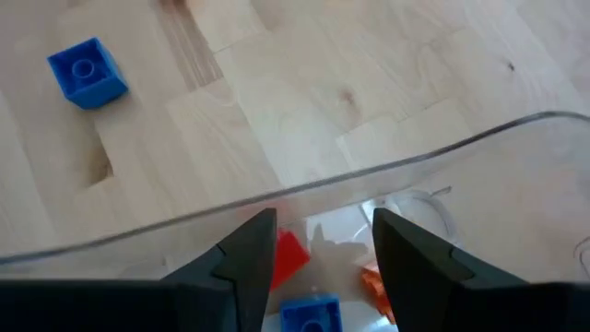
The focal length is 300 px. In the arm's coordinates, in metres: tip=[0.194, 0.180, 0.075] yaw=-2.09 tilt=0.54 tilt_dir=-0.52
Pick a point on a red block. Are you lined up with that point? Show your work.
Red block: pixel (291, 257)
Going straight down, the gripper lands at: (313, 220)
Gap right in the picture ≈ -0.013 m
Gap up in the picture ≈ -0.021 m
Picture right, in the arm's axes = (cos(yaw), sin(yaw)) = (cos(-2.09), sin(-2.09)) = (-0.496, -0.868)
Picture up, in the arm's axes = (-sin(yaw), cos(yaw)) = (0.868, -0.496)
Move = gap right × picture right + gap up × picture up = -0.013 × (-0.496, -0.868) + (-0.021) × (0.868, -0.496) = (-0.012, 0.022) m
New position = tip + move = (0.194, 0.180) + (-0.012, 0.022) = (0.182, 0.202) m
Distance to move = √((-0.012)² + 0.022²) = 0.025 m
Lined up (within 0.02 m)? 0.025 ≥ 0.02, so no
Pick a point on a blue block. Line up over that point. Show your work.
Blue block: pixel (87, 73)
Going straight down, the gripper lands at: (313, 220)
Gap right in the picture ≈ -0.147 m
Gap up in the picture ≈ 0.094 m
Picture right, in the arm's axes = (cos(yaw), sin(yaw)) = (cos(-2.09), sin(-2.09)) = (-0.496, -0.868)
Picture up, in the arm's axes = (-sin(yaw), cos(yaw)) = (0.868, -0.496)
Move = gap right × picture right + gap up × picture up = -0.147 × (-0.496, -0.868) + 0.094 × (0.868, -0.496) = (0.155, 0.081) m
New position = tip + move = (0.194, 0.180) + (0.155, 0.081) = (0.349, 0.261) m
Distance to move = √(0.155² + 0.081²) = 0.175 m
Already lined up (within 0.02 m)? 0.175 ≥ 0.02, so no
